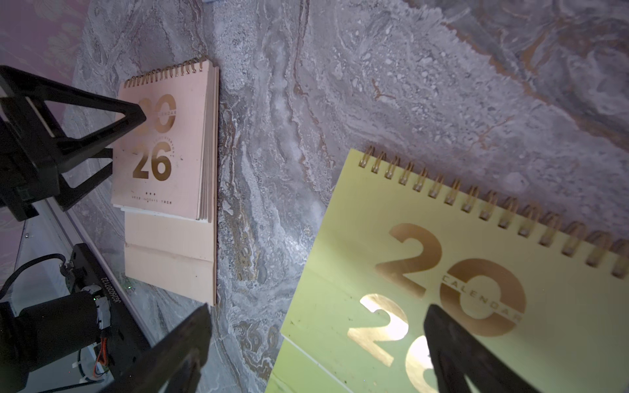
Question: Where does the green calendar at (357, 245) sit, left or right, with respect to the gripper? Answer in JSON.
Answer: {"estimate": "right"}

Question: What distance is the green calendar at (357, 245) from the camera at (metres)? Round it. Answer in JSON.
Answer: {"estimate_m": 0.14}

